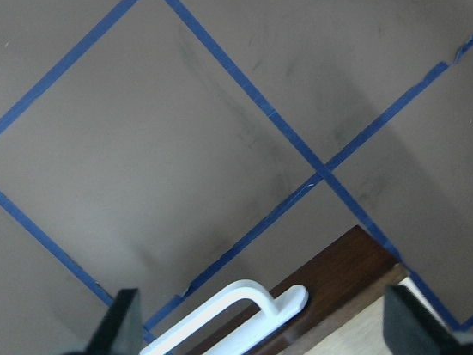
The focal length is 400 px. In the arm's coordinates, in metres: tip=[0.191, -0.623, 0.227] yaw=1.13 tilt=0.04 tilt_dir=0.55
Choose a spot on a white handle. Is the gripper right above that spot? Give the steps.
White handle: pixel (280, 309)
Spot straight below the gripper: (233, 181)
Error right in the picture: about 0.023 m
Error up in the picture: about -0.053 m
Picture right, in the arm's axes = (cos(yaw), sin(yaw)) = (cos(1.13), sin(1.13)) = (0.427, 0.904)
Picture up, in the arm's axes = (-sin(yaw), cos(yaw)) = (-0.904, 0.427)
Move = error right * picture right + error up * picture up = 0.023 * (0.427, 0.904) + (-0.053) * (-0.904, 0.427) = (0.058, -0.002) m
Target = tip + move = (0.191, -0.623) + (0.058, -0.002) = (0.249, -0.625) m
Length of the move = sqrt(0.058^2 + (-0.002)^2) = 0.058 m
Lined up (within 0.02 m)? 0.058 >= 0.02, so no
